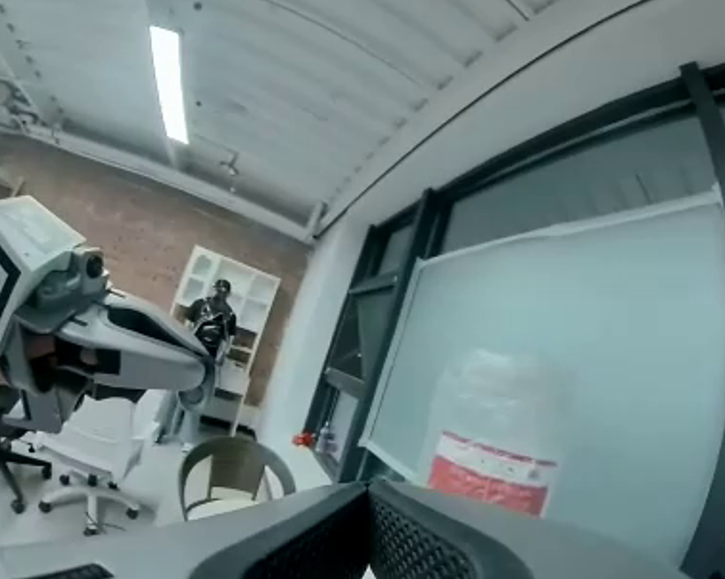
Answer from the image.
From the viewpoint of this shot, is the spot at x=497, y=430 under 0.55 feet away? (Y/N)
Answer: N
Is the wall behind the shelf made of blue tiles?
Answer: No, the wall behind the shelf is brown brick.
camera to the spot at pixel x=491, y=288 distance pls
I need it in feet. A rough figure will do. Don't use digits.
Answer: four feet
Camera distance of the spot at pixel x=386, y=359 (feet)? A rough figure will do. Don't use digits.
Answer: six feet
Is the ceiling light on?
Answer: Yes, it's on.
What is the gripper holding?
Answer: A clear plastic bag with a red-and-white label
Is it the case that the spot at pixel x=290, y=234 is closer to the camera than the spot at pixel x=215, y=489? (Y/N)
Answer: N
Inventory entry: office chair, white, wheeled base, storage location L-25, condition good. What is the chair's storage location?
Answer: The chair's storage location is L-25.
